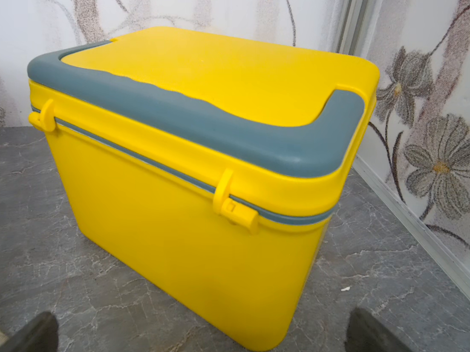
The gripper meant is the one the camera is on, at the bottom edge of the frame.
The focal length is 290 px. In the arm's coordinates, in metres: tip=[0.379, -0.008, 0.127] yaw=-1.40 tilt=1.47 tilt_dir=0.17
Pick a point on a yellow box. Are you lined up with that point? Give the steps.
Yellow box: pixel (204, 132)
Where the gripper would land if lowered vertically: below the picture
Gap right in the picture ≈ 0.003 m
Gap up in the picture ≈ 0.069 m
Picture right, in the arm's axes = (cos(yaw), sin(yaw)) = (cos(-1.40), sin(-1.40)) = (0.170, -0.985)
Picture up, in the arm's axes = (-sin(yaw), cos(yaw)) = (0.985, 0.170)
Move = gap right × picture right + gap up × picture up = 0.003 × (0.170, -0.985) + 0.069 × (0.985, 0.170) = (0.068, 0.009) m
New position = tip + move = (0.379, -0.008) + (0.068, 0.009) = (0.447, 0.001) m
Distance to move = √(0.068² + 0.009²) = 0.069 m
Lined up (within 0.02 m)? 0.069 ≥ 0.02, so no
